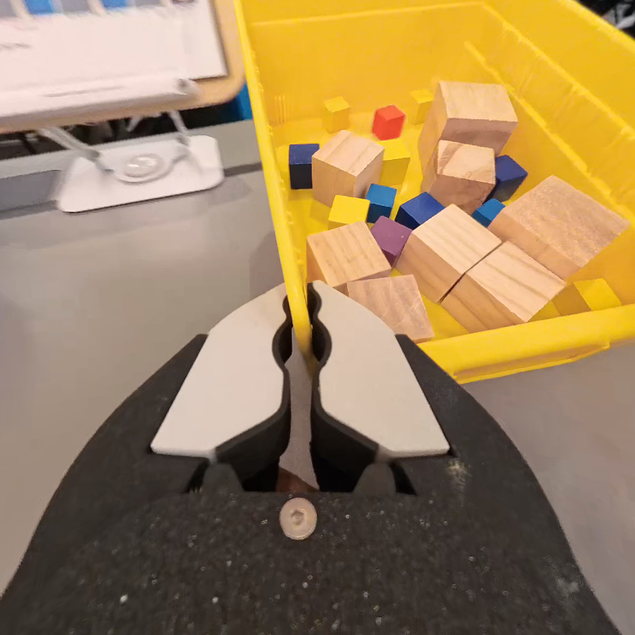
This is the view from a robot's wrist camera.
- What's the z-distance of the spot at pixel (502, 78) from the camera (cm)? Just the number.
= 24.6
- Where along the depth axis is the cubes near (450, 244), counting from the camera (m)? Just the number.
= 0.183
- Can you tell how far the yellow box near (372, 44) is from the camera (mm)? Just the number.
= 254
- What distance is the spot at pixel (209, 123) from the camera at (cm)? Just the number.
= 143.3
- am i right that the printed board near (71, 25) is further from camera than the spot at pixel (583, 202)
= Yes.
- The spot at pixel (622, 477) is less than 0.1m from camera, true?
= No.
